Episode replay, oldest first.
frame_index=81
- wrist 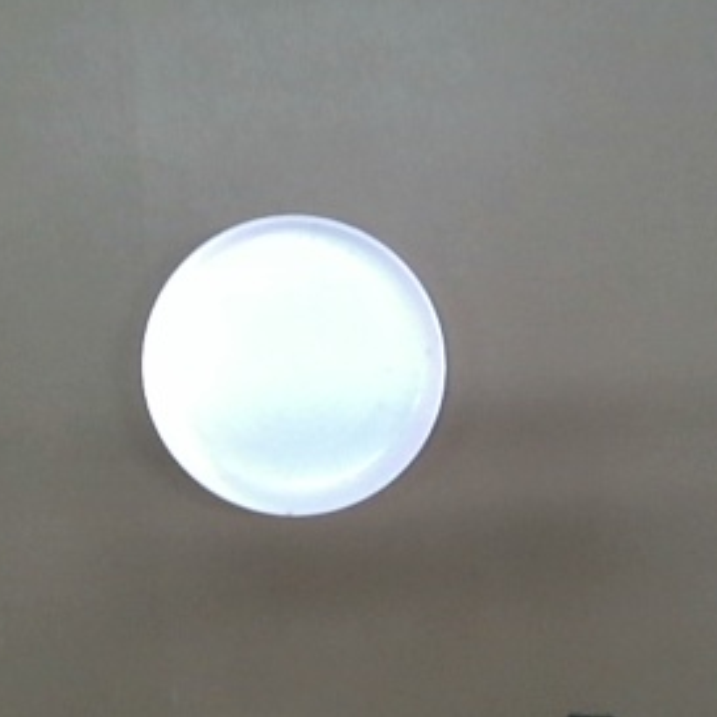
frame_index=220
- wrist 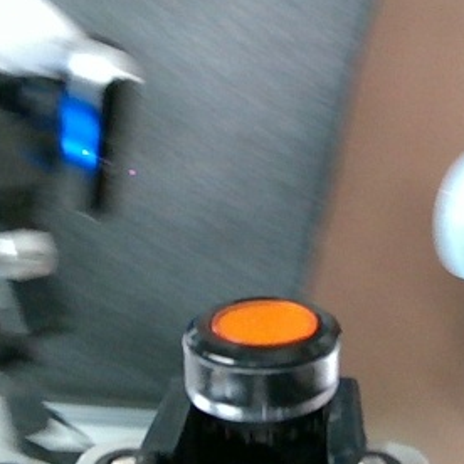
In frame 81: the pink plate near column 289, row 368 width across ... 188 millimetres
